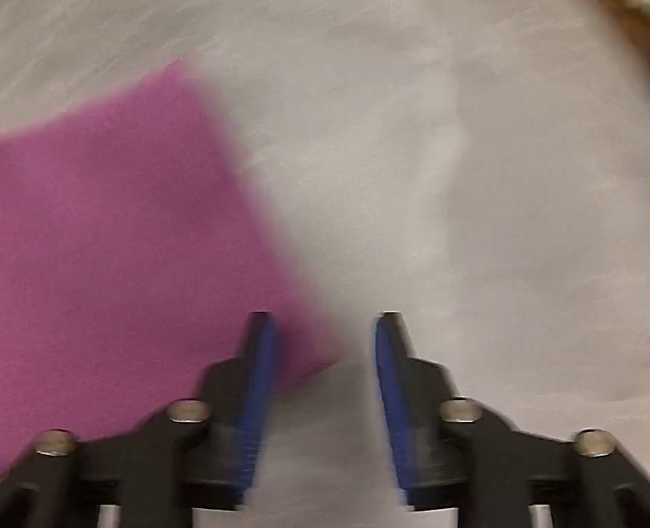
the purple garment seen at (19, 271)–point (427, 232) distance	20.0 cm
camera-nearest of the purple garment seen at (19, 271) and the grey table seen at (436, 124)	the purple garment
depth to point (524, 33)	27.4 cm
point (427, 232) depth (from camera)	21.4 cm
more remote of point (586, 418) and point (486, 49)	point (486, 49)
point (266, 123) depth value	22.8 cm
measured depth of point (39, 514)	5.4 cm
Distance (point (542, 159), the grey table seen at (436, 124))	6.7 cm
